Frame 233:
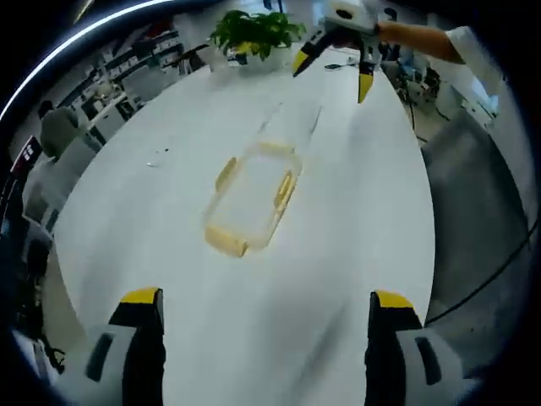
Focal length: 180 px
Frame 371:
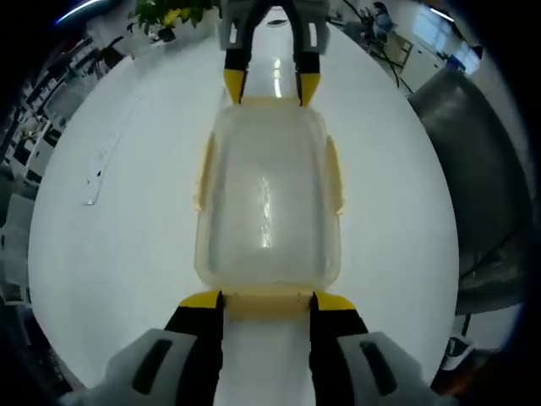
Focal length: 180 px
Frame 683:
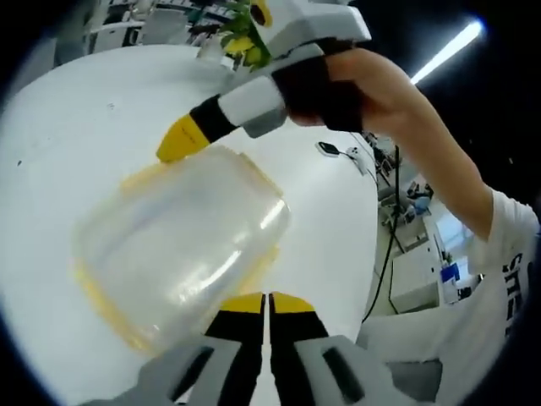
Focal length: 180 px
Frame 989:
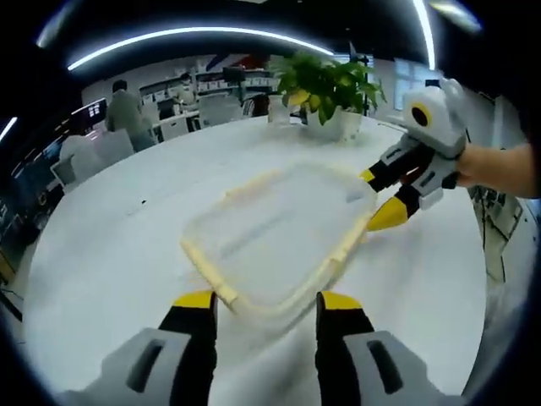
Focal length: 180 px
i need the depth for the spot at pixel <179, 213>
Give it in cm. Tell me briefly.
26.9cm or so.
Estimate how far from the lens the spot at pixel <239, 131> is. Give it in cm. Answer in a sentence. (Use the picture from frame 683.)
I'd estimate 32.9cm.
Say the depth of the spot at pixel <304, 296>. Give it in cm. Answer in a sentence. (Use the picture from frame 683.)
The camera is 21.9cm from the spot at pixel <304, 296>.
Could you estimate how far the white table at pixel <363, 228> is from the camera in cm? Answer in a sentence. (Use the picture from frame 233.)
The white table at pixel <363, 228> sits about 22.2cm away.
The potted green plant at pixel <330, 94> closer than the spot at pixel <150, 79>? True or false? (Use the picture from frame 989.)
true
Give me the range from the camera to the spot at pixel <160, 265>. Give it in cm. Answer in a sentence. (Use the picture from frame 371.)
I'd say 16.0cm.
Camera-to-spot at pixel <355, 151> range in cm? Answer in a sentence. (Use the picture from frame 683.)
The depth is 63.3cm.
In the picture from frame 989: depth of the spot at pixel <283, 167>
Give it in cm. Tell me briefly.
Looks like 38.5cm.
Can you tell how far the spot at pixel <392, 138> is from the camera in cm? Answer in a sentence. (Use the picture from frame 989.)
That's 67.6cm.
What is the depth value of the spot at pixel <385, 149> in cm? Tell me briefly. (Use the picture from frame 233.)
Looks like 29.0cm.
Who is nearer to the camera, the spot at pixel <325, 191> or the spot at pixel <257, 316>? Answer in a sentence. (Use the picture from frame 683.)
I'd say the spot at pixel <257, 316>.
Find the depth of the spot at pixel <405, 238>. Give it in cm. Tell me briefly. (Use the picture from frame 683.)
About 220.7cm.
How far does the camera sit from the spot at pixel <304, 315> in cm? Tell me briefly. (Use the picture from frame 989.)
About 13.9cm from the camera.
